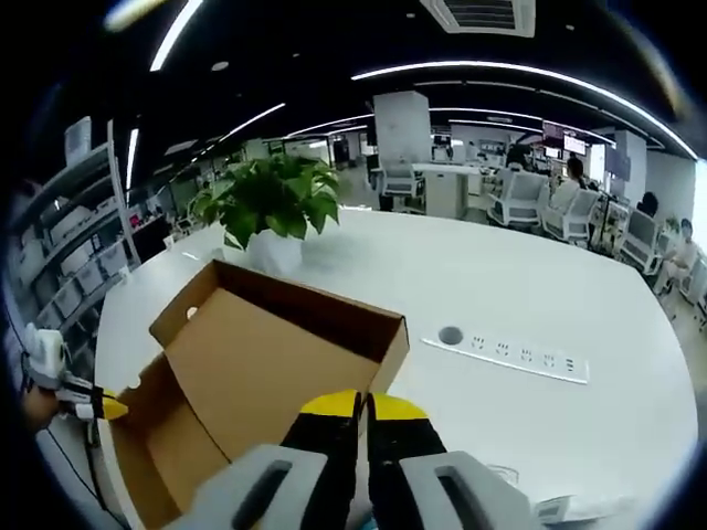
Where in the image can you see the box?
(150, 458)

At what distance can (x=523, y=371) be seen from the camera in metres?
0.258

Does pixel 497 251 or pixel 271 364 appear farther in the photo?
pixel 497 251

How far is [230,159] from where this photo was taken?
4764mm

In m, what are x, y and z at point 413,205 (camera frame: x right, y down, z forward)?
(0.709, -1.131, 3.204)

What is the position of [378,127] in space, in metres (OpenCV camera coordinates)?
(0.311, -3.595, 4.488)

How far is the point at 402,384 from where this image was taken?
0.917ft

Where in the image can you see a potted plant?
[272,203]

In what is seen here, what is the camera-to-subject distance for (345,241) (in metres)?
0.713

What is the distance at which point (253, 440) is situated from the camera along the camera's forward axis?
0.130m

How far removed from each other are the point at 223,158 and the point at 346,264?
6373 mm

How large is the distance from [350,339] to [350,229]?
0.676 meters

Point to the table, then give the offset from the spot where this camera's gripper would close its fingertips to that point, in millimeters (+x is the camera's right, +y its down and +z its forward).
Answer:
(529, 287), offset (346, -47, 288)

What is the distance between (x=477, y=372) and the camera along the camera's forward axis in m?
0.275

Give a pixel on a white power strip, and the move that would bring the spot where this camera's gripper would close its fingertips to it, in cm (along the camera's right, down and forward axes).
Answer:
(508,356), offset (20.1, 5.1, 15.9)

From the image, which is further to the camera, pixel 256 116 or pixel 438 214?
pixel 256 116

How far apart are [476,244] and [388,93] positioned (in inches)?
214.83

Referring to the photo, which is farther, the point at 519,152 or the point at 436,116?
the point at 436,116

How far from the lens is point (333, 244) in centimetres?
70.3

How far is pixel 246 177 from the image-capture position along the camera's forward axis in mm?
392

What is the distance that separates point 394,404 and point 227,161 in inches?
265.47
